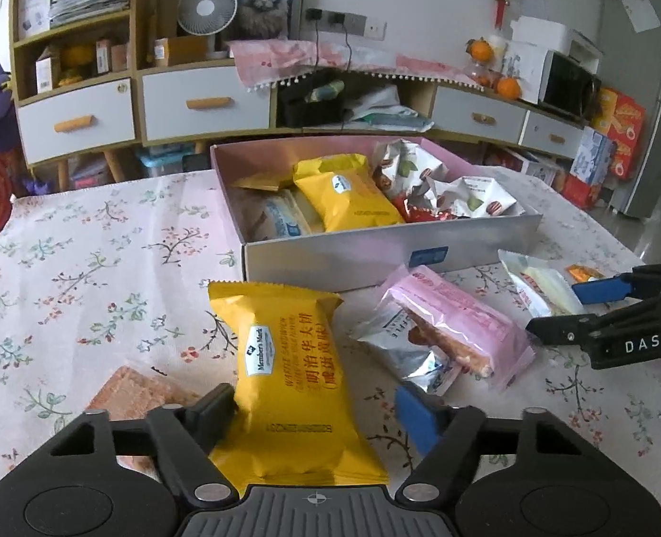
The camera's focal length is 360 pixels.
The yellow waffle packet at (291, 384) and the silver packet at (408, 356) differ in depth, and the closer of them is the yellow waffle packet.
The camera is separated from pixel (426, 74) by 102.4 cm.
The camera depth at the silver box at (365, 256) is 21.8 cm.
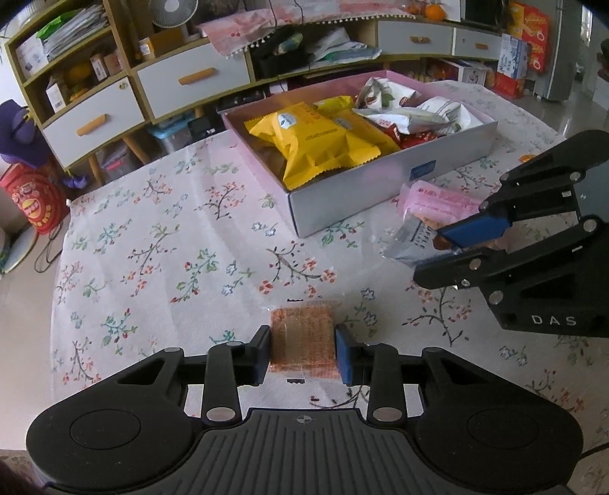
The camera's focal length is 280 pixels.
Pixel (182, 202) and pixel (225, 88) differ in depth, and the closer of them is pixel (182, 202).
The camera is separated from pixel (145, 415) by 5.4 cm.
The camera depth at pixel (346, 248) is 21.2 cm.
